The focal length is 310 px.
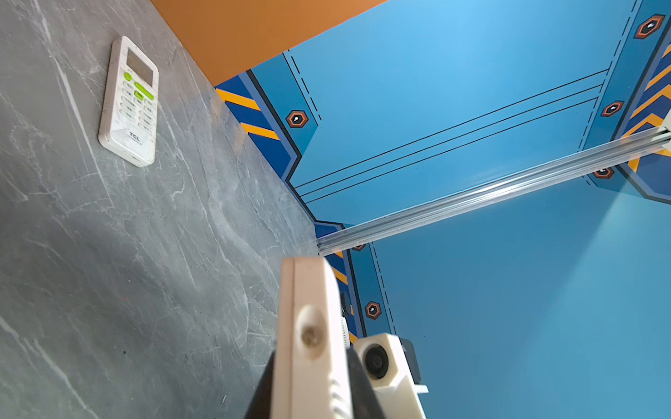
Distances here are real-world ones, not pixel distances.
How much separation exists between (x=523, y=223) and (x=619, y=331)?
0.900 feet

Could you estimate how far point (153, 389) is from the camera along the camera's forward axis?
267mm

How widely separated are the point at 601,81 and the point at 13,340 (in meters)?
0.986

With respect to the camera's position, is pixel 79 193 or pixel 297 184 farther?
pixel 297 184

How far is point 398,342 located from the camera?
23.5 cm

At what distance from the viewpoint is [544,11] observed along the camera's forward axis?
54.9cm

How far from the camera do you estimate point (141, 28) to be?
15.00 inches

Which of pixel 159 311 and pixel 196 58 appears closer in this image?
pixel 159 311

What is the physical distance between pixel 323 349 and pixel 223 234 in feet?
1.316

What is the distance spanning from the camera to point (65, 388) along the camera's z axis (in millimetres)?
202

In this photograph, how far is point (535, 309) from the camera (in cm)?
76.2

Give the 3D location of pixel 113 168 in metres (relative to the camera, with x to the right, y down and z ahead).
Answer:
(-0.216, -0.038, 0.284)

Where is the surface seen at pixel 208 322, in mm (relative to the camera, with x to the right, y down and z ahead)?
(-150, 123, 359)

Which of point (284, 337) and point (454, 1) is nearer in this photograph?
point (284, 337)

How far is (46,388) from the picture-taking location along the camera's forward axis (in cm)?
19.2

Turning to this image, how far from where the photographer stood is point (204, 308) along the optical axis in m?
0.359

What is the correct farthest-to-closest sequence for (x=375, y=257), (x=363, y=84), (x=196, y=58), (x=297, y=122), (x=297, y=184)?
1. (x=375, y=257)
2. (x=297, y=184)
3. (x=297, y=122)
4. (x=363, y=84)
5. (x=196, y=58)

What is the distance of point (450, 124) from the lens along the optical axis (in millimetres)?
719

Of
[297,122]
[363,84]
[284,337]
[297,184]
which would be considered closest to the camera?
[284,337]

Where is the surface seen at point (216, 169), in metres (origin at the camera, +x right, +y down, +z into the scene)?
(-0.189, -0.059, 0.470)

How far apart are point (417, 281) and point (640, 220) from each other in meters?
0.530

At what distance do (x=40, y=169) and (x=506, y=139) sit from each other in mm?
874

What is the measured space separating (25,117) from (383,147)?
63.5 cm
